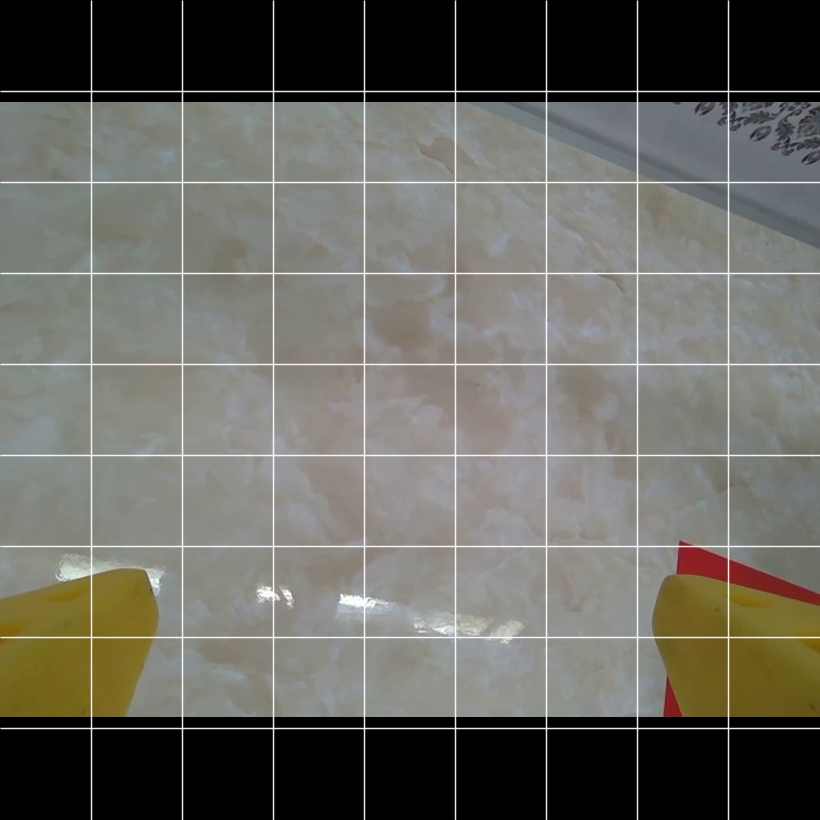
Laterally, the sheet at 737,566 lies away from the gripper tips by 0.232 meters right.
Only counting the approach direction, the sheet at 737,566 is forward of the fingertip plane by 0.199 meters.
